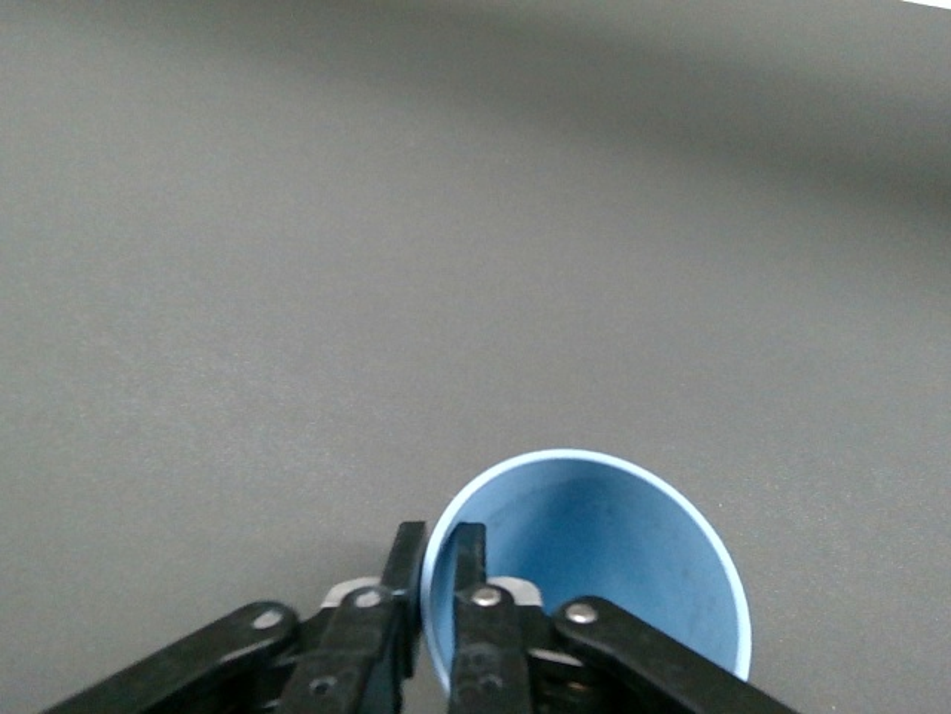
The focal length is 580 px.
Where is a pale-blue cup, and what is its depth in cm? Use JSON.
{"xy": [580, 521], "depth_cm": 18.4}
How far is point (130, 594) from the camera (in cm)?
23.1
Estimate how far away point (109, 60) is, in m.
0.361
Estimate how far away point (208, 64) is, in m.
0.364
